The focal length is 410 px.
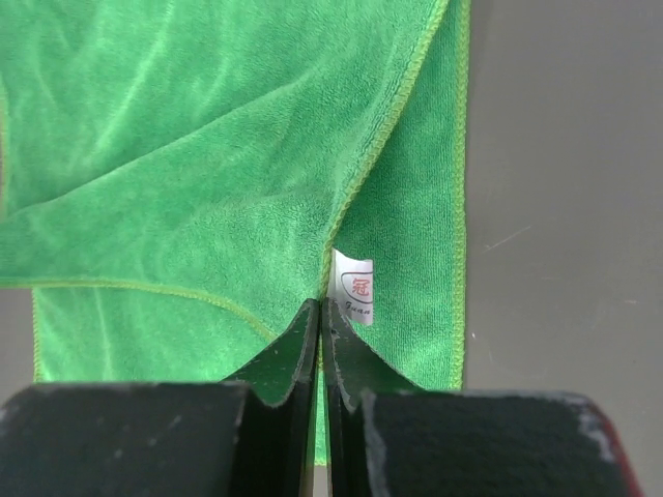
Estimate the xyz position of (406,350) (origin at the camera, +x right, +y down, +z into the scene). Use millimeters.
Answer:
(38, 50, 208)

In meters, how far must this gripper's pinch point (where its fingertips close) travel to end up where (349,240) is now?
0.060

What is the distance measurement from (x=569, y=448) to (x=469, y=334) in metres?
0.176

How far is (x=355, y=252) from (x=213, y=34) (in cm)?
13.8

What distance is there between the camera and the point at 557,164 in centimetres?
17.8

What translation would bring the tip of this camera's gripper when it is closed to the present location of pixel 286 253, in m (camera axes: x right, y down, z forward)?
(-0.018, -0.020, 0.052)

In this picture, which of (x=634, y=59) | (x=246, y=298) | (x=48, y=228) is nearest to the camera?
(x=634, y=59)

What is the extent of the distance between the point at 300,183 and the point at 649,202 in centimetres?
15.4

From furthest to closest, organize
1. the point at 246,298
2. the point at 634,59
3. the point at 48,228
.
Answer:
1. the point at 48,228
2. the point at 246,298
3. the point at 634,59

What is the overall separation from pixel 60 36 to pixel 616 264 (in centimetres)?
32.9

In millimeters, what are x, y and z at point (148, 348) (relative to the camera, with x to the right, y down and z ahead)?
(-116, 61, 257)

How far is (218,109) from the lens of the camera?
0.212 metres

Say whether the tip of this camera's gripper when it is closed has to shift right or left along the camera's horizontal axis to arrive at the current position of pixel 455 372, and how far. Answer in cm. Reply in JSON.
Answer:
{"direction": "right", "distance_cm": 6.5}

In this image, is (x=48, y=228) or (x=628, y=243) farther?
(x=48, y=228)

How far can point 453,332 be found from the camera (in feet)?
0.654

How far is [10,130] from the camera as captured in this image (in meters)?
0.269

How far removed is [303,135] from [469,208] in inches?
3.47

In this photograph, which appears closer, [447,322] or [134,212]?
[447,322]

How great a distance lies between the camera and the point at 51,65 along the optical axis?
0.823ft

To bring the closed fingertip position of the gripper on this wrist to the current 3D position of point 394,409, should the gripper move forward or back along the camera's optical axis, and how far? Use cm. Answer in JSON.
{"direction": "back", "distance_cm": 11.7}

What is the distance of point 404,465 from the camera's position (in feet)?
0.098

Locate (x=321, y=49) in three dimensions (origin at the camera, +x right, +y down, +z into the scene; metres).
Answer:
(-0.005, -0.098, 0.194)

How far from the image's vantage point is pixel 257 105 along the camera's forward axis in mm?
199

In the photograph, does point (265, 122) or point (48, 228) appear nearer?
point (265, 122)

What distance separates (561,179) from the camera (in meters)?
0.178

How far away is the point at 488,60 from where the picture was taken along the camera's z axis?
0.181 meters

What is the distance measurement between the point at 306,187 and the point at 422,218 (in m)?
0.059
